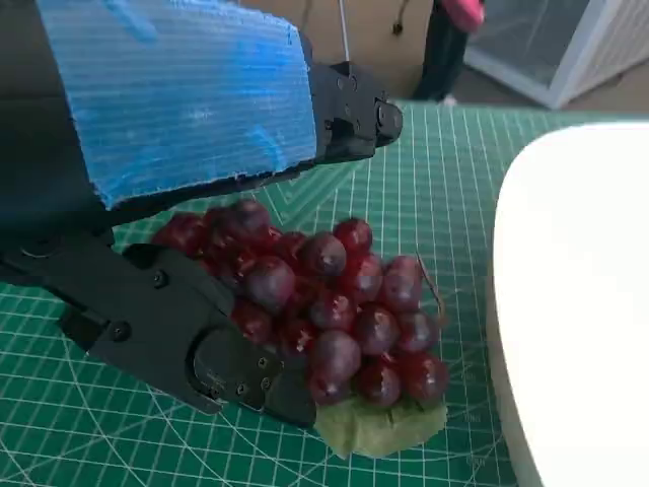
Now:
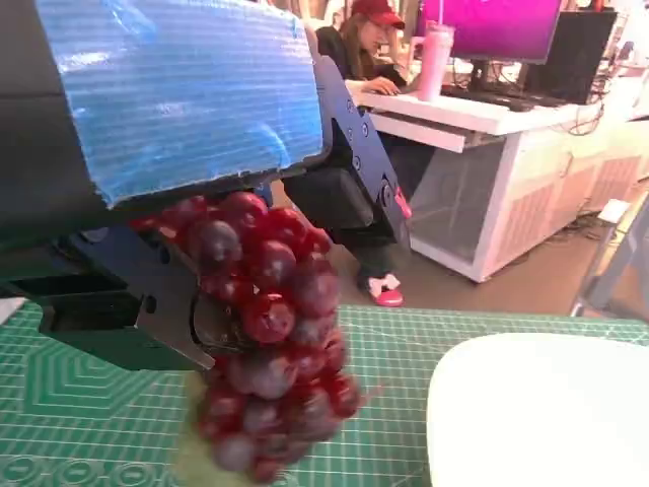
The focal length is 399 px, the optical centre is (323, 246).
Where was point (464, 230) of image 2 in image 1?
[547, 45]
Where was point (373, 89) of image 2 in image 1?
out of view
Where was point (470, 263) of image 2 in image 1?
[546, 87]
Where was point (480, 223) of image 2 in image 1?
[569, 34]
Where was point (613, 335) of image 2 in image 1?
out of view
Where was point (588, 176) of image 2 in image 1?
out of view
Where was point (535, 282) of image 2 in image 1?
[623, 109]
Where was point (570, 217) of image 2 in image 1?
out of view
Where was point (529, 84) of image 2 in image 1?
out of view
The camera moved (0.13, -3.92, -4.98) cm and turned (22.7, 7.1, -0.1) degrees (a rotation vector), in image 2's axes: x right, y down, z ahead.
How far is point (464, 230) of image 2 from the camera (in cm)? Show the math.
Match in image 1: (547, 45)
Lens distortion: small
Corrected for the turn = (547, 45) rotated by (-22.7, -7.1, 0.1) degrees = (467, 224)
Disparity in y = 224 − 230 = -6 px, too small to triangulate
Depth by eye ≈ 192.5 cm
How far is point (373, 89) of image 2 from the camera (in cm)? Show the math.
Match in image 1: out of view, so can't triangulate
Depth by eye ≈ 177.3 cm
